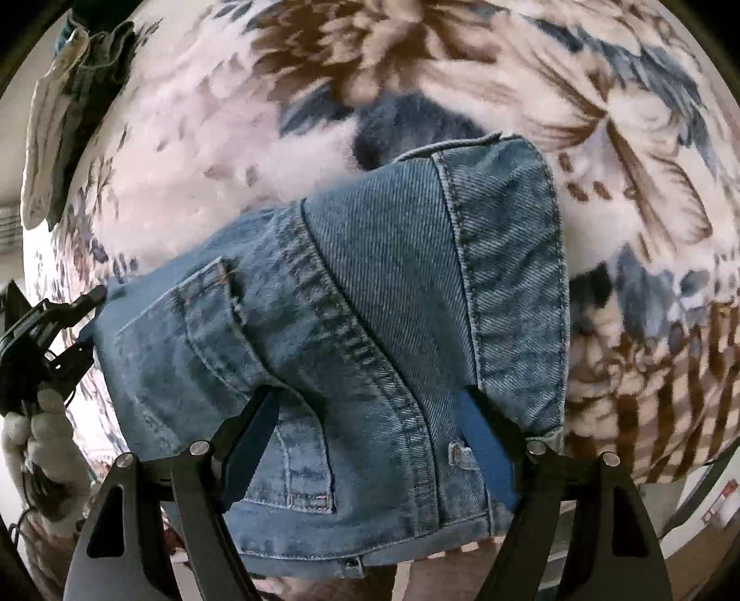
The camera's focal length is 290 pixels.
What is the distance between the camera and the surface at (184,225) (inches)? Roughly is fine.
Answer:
6 inches.
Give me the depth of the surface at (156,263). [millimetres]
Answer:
156 millimetres.
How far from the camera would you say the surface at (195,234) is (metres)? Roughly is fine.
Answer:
0.14 metres.
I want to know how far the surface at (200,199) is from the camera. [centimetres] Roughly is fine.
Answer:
14 centimetres.
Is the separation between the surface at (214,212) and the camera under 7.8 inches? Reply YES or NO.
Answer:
YES.
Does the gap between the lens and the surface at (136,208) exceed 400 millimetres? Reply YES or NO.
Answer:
NO.
